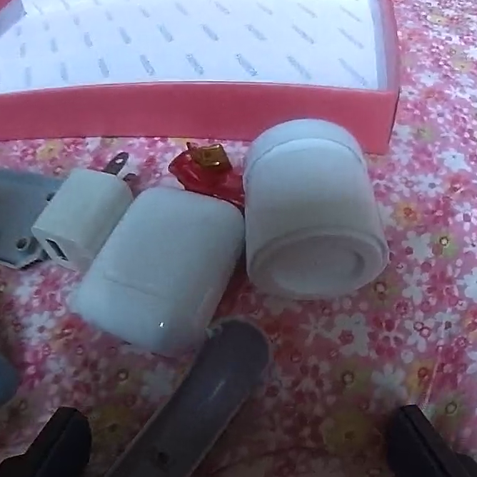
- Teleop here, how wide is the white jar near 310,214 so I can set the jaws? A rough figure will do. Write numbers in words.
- Four centimetres
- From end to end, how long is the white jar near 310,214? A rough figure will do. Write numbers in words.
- Six centimetres
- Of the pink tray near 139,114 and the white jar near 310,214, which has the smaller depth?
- The white jar
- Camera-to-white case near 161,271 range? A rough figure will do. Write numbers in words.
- Thirteen centimetres
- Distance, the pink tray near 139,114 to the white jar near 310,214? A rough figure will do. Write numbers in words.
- Ten centimetres
